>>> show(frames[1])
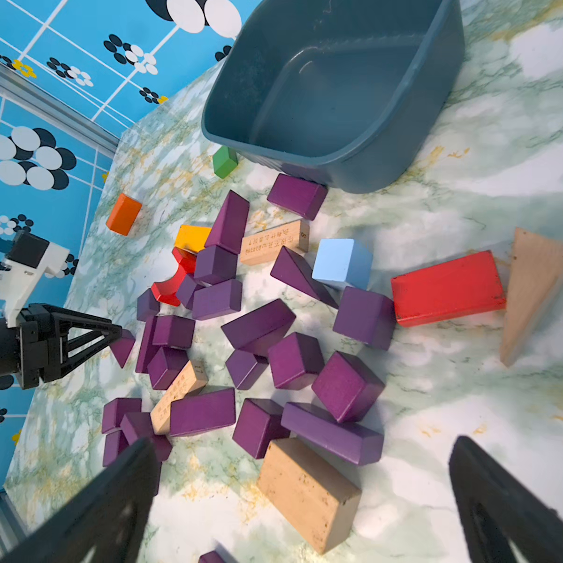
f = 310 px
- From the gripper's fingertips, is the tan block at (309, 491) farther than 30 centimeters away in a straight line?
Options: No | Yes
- No
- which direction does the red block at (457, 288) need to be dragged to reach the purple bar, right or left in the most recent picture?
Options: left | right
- left
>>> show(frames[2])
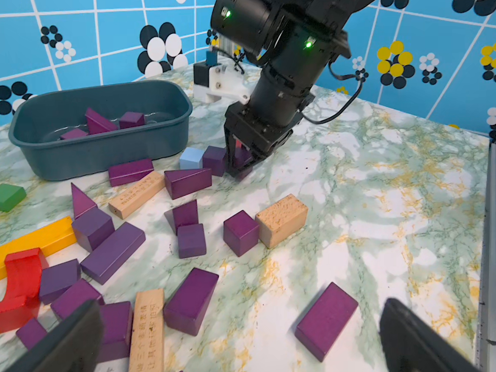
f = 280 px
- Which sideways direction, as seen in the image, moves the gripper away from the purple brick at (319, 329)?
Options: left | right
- left
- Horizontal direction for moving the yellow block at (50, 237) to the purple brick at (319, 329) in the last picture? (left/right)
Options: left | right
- right
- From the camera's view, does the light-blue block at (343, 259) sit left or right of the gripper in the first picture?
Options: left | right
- right
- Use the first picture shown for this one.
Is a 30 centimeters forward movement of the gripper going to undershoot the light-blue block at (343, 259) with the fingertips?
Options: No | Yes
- No
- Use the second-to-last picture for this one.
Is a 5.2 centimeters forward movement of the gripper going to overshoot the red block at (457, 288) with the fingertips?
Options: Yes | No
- No
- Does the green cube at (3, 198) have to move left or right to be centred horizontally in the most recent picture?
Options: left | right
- right
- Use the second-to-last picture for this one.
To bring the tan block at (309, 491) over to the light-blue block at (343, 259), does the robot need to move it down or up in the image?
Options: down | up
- up
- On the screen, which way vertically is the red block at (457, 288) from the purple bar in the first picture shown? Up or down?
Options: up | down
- up
